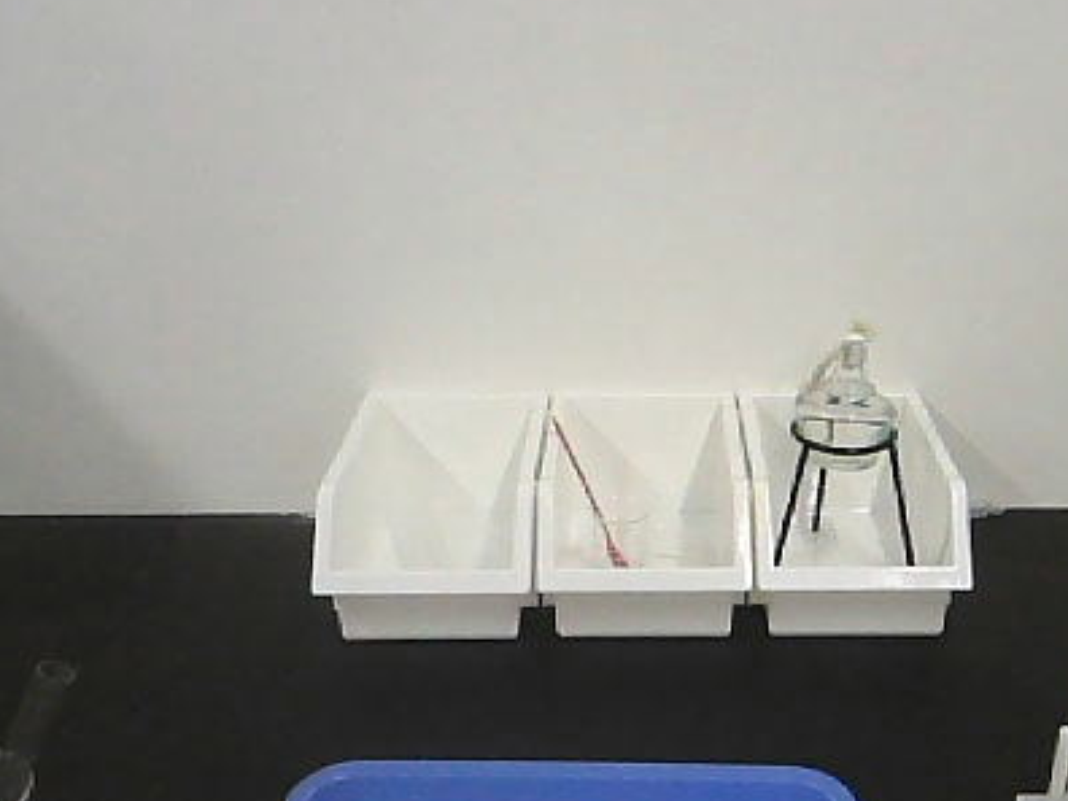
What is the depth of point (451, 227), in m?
1.06
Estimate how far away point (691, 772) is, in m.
0.79
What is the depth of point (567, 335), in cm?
110.2
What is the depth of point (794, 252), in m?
1.08
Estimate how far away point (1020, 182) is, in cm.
105.7
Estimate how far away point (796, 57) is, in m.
1.02
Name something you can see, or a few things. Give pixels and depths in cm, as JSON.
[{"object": "small beaker in bin", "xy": [613, 535], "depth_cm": 106.1}, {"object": "glass alcohol lamp", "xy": [842, 419], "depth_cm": 104.1}]
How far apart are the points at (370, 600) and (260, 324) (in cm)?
28.6
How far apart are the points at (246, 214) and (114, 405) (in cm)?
21.0
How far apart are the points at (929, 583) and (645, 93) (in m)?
0.43
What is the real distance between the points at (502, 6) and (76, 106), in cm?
34.4
